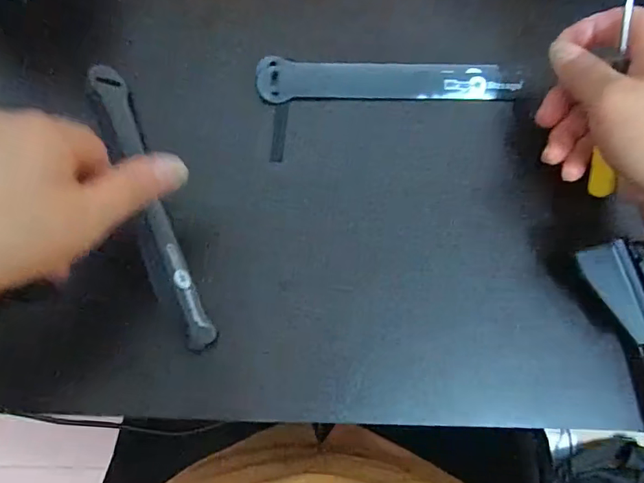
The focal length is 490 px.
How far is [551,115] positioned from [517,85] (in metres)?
0.05

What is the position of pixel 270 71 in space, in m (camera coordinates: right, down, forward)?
(-0.038, -0.124, 0.356)

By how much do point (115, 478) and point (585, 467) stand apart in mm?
540

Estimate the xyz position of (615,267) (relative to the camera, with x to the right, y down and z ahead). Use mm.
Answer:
(174, 15, 288)

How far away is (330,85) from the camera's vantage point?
0.36 metres

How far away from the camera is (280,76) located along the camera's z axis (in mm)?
355

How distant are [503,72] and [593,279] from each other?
0.17 m

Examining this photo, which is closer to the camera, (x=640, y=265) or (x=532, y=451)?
(x=640, y=265)

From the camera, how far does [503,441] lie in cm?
46.2

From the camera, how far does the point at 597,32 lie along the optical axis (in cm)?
31.1

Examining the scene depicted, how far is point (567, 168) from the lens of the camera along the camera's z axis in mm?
313

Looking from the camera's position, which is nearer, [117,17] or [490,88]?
[490,88]

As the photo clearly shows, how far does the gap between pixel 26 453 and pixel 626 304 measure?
35.80 inches

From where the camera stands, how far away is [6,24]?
40.5 cm

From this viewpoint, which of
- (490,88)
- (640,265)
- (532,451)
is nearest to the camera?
(640,265)

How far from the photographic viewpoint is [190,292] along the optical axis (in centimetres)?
31.3

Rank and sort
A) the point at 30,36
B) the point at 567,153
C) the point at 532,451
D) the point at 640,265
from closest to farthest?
the point at 640,265
the point at 567,153
the point at 30,36
the point at 532,451

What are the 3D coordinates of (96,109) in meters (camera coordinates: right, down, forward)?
(-0.148, -0.087, 0.320)

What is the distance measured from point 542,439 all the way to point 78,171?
48.6cm

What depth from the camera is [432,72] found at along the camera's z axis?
358 millimetres

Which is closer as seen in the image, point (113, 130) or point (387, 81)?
point (113, 130)

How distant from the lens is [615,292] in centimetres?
29.3
